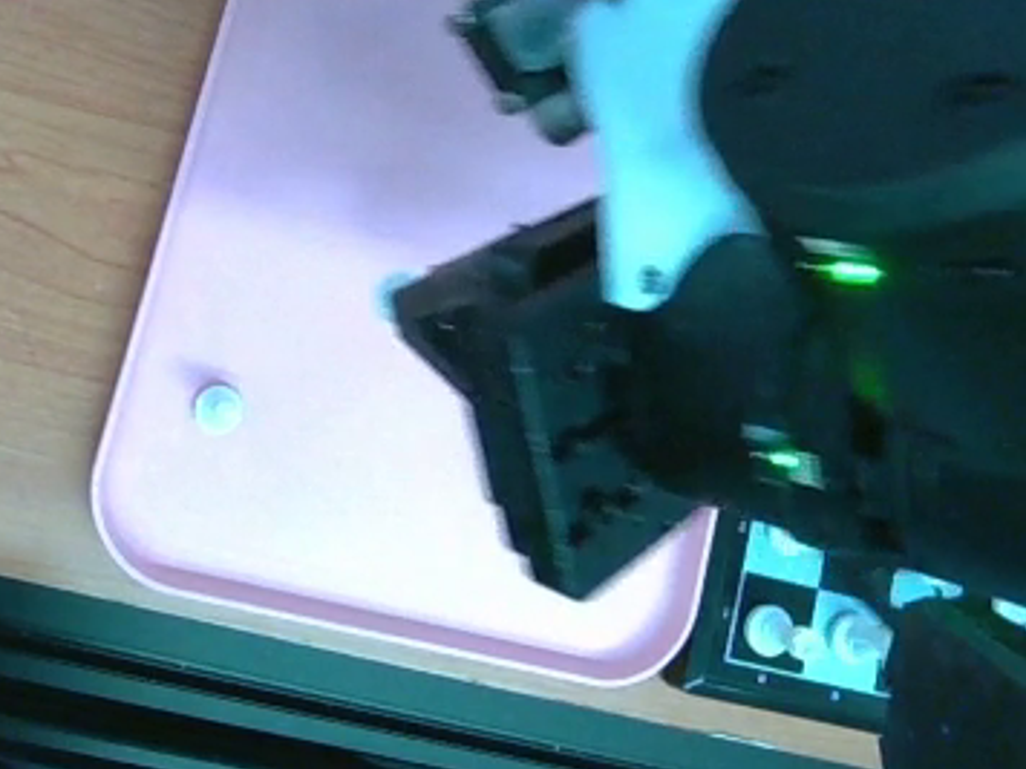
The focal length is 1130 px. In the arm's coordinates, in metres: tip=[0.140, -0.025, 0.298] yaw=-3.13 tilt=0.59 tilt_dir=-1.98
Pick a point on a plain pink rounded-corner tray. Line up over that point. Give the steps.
Plain pink rounded-corner tray: pixel (353, 162)
Going straight down, the gripper lands at: (140, 452)
Gap right in the picture: about 0.071 m
Gap up in the picture: about 0.099 m
Picture right, in the arm's axes = (cos(yaw), sin(yaw)) = (cos(-3.13), sin(-3.13)) = (-1.000, -0.012)
Picture up, in the arm's axes = (-sin(yaw), cos(yaw)) = (0.012, -1.000)
Move = gap right * picture right + gap up * picture up = 0.071 * (-1.000, -0.012) + 0.099 * (0.012, -1.000) = (-0.070, -0.100) m
New position = tip + move = (0.140, -0.025) + (-0.070, -0.100) = (0.070, -0.125) m
Length of the move = sqrt((-0.070)^2 + (-0.100)^2) = 0.122 m
Lined up before moving (within 0.02 m)? 0.122 >= 0.02, so no
